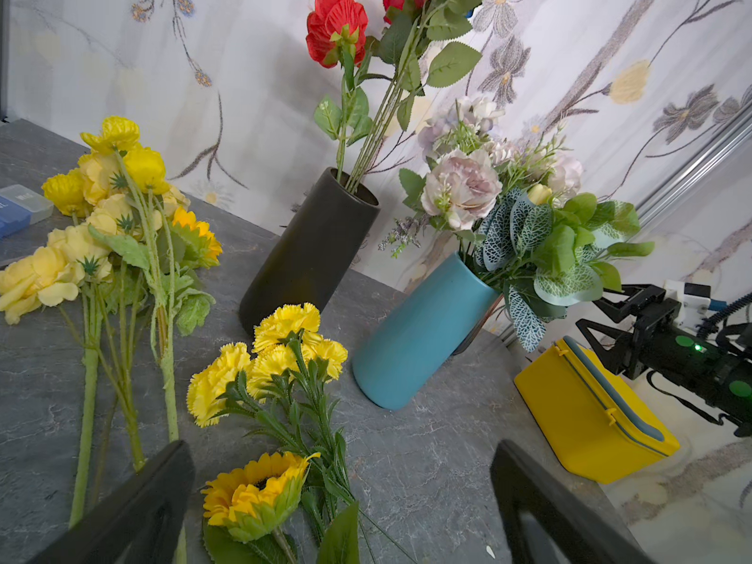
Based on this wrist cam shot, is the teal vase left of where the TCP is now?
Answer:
No
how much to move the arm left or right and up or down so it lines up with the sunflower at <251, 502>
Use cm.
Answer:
Before approaching the sunflower at <251, 502>, the arm must first move 6.0 cm to the left and 14.0 cm down.
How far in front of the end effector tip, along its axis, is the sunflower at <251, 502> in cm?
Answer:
The remaining forward travel before the fingers are even with the sunflower at <251, 502> is 6.7 cm.
